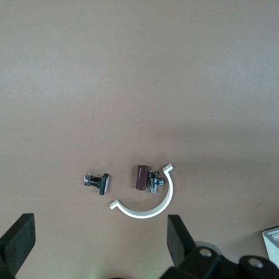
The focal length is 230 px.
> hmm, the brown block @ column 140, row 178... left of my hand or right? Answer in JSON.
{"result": "right"}
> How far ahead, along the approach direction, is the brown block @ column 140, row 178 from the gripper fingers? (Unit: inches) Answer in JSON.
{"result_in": 16.3}
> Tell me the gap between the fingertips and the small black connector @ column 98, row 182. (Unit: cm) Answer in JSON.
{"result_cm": 43.3}
